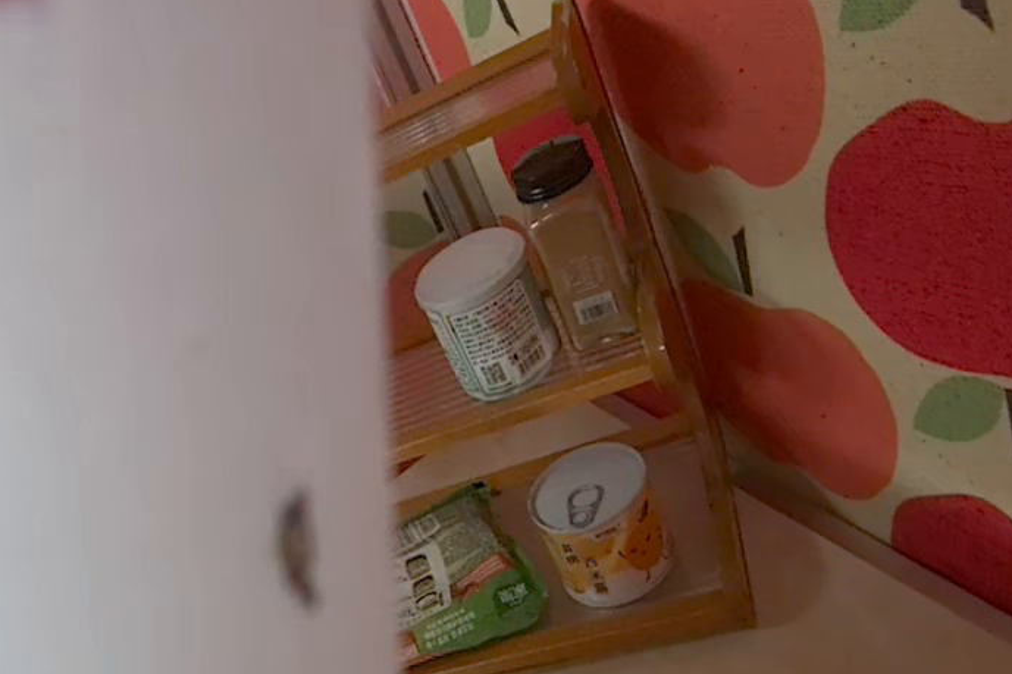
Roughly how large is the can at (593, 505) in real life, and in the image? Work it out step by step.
True size ≈ 9.5 cm
Edges: (577, 450), (624, 604)
Apparent size = √((624 − 577)² + (604 − 450)²) = 161 px
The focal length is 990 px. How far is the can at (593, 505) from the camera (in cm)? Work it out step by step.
Depth = focal length × true size / apparent size = 990 × 9.5 / 161 = 58.4 cm
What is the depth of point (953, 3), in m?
0.373
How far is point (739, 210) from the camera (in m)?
0.555
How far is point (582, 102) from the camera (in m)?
0.497
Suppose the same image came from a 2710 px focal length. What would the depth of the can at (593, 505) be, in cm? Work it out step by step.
Depth = focal length × true size / apparent size = 2710 × 9.5 / 161 = 159.9 cm
